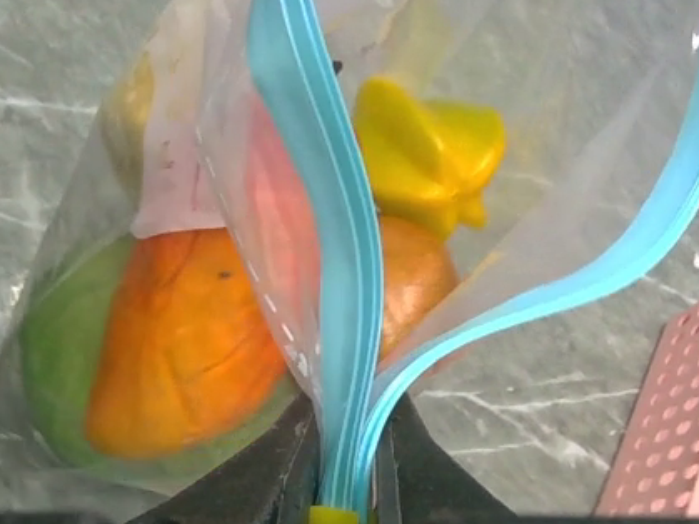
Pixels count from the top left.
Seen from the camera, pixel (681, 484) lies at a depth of 30.8 cm.
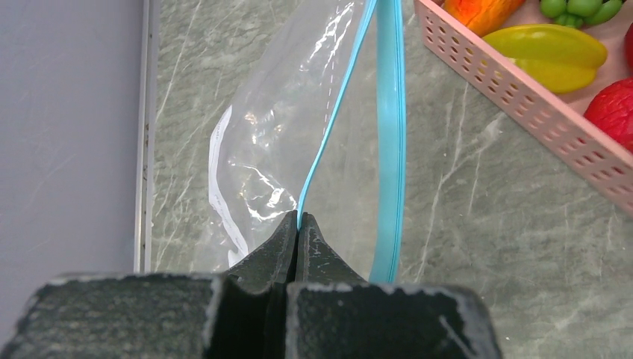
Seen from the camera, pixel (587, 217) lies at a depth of 26.3 cm.
